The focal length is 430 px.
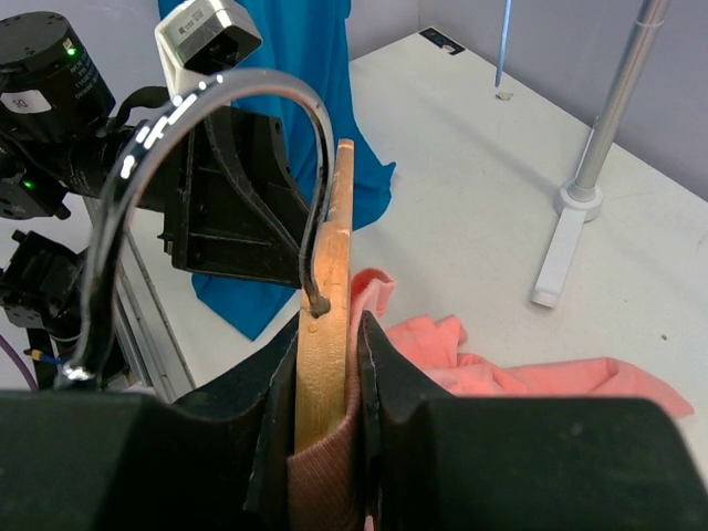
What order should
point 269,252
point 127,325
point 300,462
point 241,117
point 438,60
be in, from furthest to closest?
point 438,60
point 127,325
point 241,117
point 269,252
point 300,462

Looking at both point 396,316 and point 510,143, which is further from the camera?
point 510,143

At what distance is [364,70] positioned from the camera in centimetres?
83.5

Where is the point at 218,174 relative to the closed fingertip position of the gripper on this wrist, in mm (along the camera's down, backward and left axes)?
(-74, -106, 74)

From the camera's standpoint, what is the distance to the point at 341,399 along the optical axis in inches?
3.80

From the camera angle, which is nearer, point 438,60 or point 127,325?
point 127,325

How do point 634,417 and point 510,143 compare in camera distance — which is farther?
point 510,143

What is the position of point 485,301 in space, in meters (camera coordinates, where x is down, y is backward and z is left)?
(0.036, -0.536, -0.162)

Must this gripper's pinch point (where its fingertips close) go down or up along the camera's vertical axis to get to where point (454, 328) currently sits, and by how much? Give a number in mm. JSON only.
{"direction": "down", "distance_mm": 45}

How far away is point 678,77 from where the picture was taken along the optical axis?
0.567 m

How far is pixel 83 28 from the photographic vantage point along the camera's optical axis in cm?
61.3

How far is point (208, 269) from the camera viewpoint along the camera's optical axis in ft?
0.872

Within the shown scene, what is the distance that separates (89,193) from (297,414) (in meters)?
0.289

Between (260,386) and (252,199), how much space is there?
186 millimetres

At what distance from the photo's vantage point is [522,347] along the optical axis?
49.9 cm

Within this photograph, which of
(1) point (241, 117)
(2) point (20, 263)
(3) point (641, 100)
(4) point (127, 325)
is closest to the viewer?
(1) point (241, 117)

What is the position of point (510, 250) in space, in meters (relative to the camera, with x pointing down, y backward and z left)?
(-0.028, -0.575, -0.208)

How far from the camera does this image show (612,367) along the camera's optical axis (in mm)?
464

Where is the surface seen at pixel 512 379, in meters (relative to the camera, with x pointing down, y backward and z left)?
(0.109, -0.436, -0.160)

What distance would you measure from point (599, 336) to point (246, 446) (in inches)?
21.27

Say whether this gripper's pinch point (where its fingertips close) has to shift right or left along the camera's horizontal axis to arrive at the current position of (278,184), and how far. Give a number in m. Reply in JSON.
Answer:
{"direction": "left", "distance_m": 0.048}

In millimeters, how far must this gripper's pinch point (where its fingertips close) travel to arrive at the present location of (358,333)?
27

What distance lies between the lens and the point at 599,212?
58.9cm

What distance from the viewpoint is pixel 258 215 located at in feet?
0.840

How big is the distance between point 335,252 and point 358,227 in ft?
1.621

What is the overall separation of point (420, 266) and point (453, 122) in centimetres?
30.0

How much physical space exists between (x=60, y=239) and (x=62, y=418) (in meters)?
0.754
